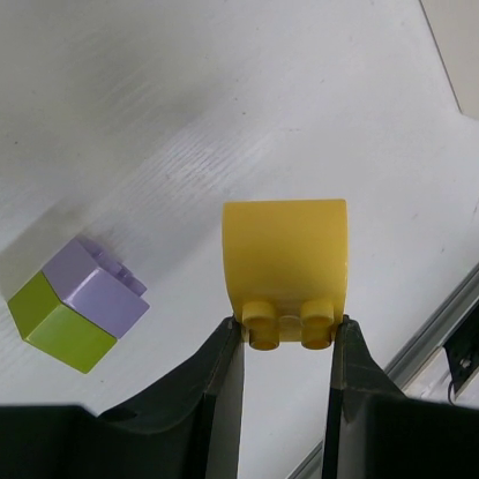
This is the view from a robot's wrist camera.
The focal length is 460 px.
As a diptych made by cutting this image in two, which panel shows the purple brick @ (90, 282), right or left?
left
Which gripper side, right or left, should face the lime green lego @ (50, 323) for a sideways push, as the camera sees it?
left
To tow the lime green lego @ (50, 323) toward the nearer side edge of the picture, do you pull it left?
yes
